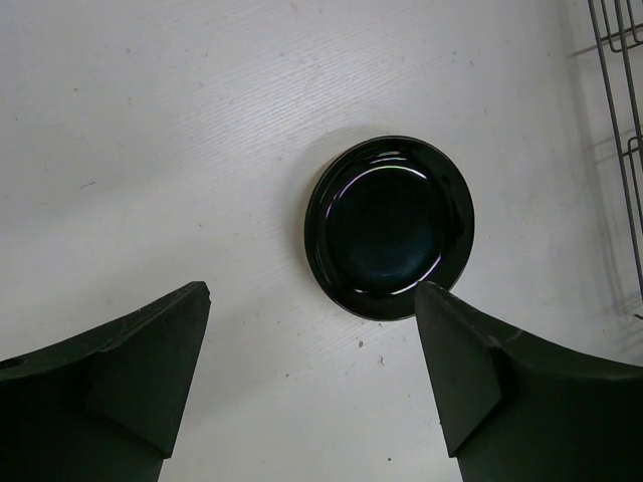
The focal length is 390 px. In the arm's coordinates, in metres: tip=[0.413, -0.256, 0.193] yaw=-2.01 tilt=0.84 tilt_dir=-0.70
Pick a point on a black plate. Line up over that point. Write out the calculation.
Black plate: at (389, 216)
Going straight down, the gripper lands at: (258, 249)
Error right in the image ≈ 0.106 m
Error up in the image ≈ 0.026 m
Image right, in the arm's axes = (cos(yaw), sin(yaw)) = (cos(-2.01), sin(-2.01)) = (-0.425, -0.905)
Image up, in the arm's axes = (-sin(yaw), cos(yaw)) = (0.905, -0.425)
Move = error right × image right + error up × image up = 0.106 × (-0.425, -0.905) + 0.026 × (0.905, -0.425) = (-0.022, -0.107) m
Target = tip + move = (0.413, -0.256) + (-0.022, -0.107) = (0.391, -0.363) m
Length of the move = √((-0.022)² + (-0.107)²) = 0.109 m
Lined up before the move (within 0.02 m)? 0.109 ≥ 0.02, so no
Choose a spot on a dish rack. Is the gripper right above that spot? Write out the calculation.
Dish rack: at (617, 24)
Going straight down, the gripper lands at: (258, 249)
Error right in the image ≈ 0.347 m
Error up in the image ≈ 0.208 m
Image right, in the arm's axes = (cos(yaw), sin(yaw)) = (cos(-2.01), sin(-2.01)) = (-0.425, -0.905)
Image up, in the arm's axes = (-sin(yaw), cos(yaw)) = (0.905, -0.425)
Move = error right × image right + error up × image up = 0.347 × (-0.425, -0.905) + 0.208 × (0.905, -0.425) = (0.041, -0.402) m
Target = tip + move = (0.413, -0.256) + (0.041, -0.402) = (0.454, -0.658) m
Length of the move = √(0.041² + (-0.402)²) = 0.404 m
Lined up (within 0.02 m)? 0.404 ≥ 0.02, so no
